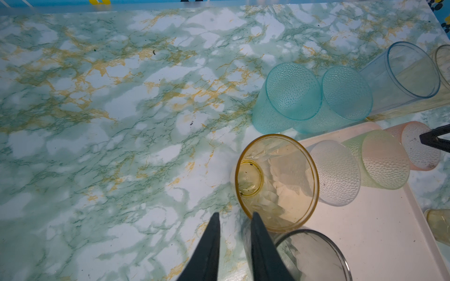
Question: Find the gripper displacement, left-right and up-down in the camera view, that aligns it with the tray at (378,229).
A. 267 mm left and 197 mm up
B. 267 mm right and 197 mm up
C. 267 mm left and 197 mm down
D. 267 mm right and 197 mm down
Answer: D

Question: What distance along the pointing axis separates the jaws from the tray at (378,229)?
A. 273 mm
B. 416 mm
C. 118 mm
D. 179 mm
Answer: C

